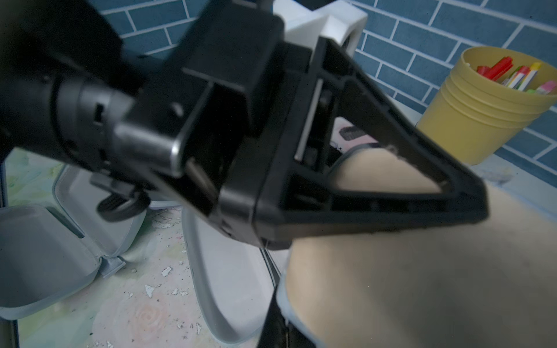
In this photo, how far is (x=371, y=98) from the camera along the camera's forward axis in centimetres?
7.0

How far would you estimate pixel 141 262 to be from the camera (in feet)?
0.843

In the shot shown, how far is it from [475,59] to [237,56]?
0.417 metres

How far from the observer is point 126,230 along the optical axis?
250 millimetres

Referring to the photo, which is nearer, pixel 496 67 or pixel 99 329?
pixel 99 329

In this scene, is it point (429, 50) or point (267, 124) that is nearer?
point (267, 124)

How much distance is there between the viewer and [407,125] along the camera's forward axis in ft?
0.226

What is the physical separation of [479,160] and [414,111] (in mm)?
217

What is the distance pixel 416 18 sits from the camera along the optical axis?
0.401 meters

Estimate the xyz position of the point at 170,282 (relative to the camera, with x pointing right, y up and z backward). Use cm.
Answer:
(-14.0, -11.9, -24.6)

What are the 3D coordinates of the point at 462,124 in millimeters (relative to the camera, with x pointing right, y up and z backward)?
(252, 73, -272)

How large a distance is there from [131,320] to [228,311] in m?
0.111

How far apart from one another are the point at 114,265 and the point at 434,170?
334mm

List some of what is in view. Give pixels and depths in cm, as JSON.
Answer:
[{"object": "pen cup", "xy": [482, 114], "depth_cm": 25.2}]

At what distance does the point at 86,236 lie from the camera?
0.265 metres

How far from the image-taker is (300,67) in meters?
0.067

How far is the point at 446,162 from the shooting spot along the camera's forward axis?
0.245ft
